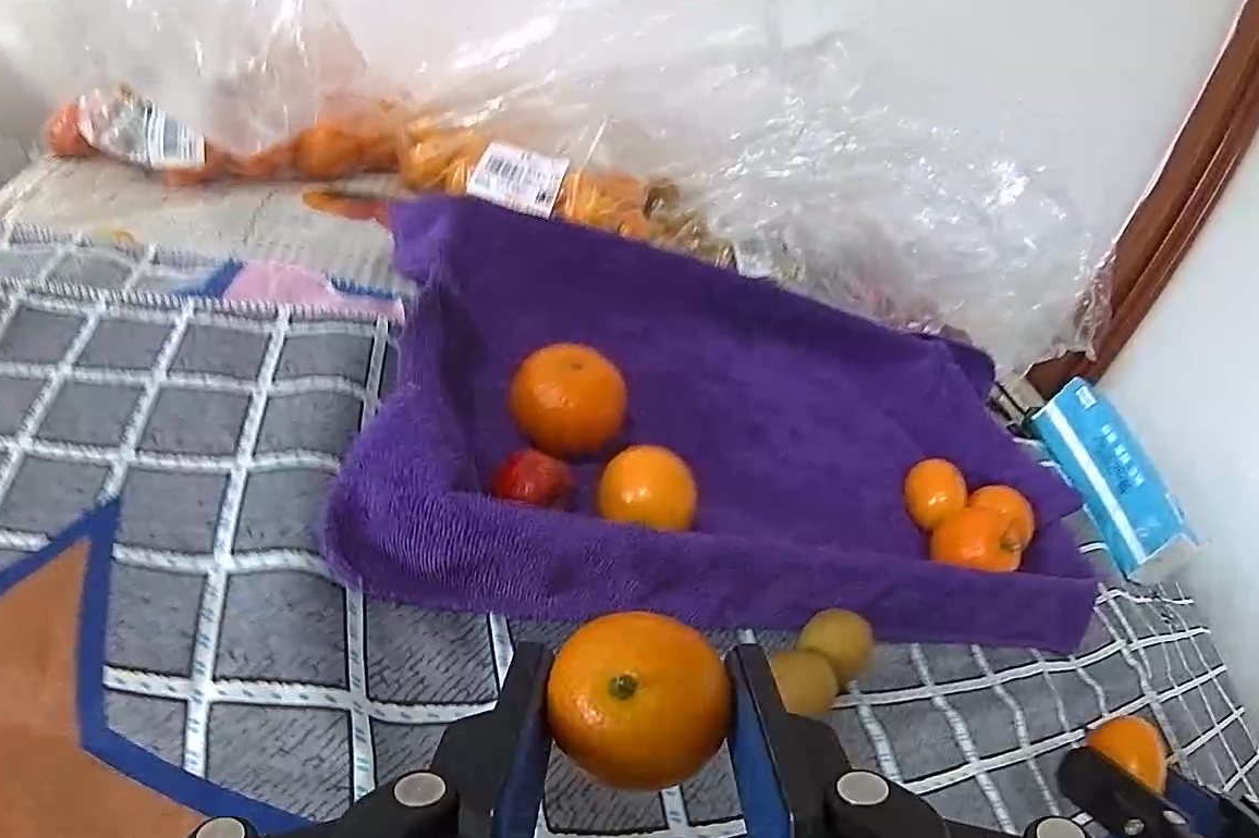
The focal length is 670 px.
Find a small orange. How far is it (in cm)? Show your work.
Location: (639, 701)
Edge pixels: (546, 700), (731, 700)
Span in pixels = 731 − 546 = 185 px
Real span ≈ 2.9 cm
Distance from the camera = focal length × real span ÷ span in pixels = 670 × 2.9 ÷ 185 = 10.5 cm
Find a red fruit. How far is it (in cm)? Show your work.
Location: (530, 476)
Edge pixels: (495, 470), (574, 485)
Span in pixels = √((574 − 495)² + (485 − 470)²) = 80 px
Real span ≈ 2.5 cm
Distance from the camera = focal length × real span ÷ span in pixels = 670 × 2.5 ÷ 80 = 20.9 cm
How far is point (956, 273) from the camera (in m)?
0.408
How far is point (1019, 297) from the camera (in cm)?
50.8
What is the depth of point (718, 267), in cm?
34.9
